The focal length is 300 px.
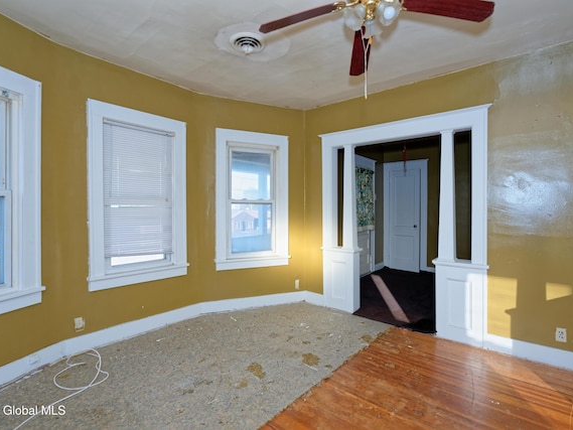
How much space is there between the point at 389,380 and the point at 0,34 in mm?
3834

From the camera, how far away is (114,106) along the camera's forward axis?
283cm

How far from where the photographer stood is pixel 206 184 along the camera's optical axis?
11.8 ft

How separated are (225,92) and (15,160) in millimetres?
2092

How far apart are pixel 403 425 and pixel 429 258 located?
4.46 m

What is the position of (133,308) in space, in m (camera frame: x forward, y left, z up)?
(3.03, 1.57, -0.96)

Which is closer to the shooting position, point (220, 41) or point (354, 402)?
point (354, 402)

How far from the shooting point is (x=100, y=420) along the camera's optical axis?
6.07 ft

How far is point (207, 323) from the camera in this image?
131 inches

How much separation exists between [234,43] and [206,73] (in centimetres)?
67

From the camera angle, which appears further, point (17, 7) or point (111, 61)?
point (111, 61)

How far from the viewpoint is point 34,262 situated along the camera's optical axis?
2360mm

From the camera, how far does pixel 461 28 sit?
2.26 meters

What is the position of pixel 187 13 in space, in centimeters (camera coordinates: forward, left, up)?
(207, 69, 141)

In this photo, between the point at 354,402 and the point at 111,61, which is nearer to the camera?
the point at 354,402

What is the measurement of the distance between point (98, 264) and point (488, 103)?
12.9ft

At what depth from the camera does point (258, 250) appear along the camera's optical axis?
4.01 metres

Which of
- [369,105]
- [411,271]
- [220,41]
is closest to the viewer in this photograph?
[220,41]

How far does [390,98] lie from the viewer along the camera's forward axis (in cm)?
334

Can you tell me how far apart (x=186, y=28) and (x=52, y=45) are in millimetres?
1218

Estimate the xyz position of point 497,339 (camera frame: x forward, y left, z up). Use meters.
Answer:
(2.74, -1.94, -1.15)

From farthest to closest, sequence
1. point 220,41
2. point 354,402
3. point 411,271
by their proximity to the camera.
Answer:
1. point 411,271
2. point 220,41
3. point 354,402

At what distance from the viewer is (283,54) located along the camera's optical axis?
103 inches
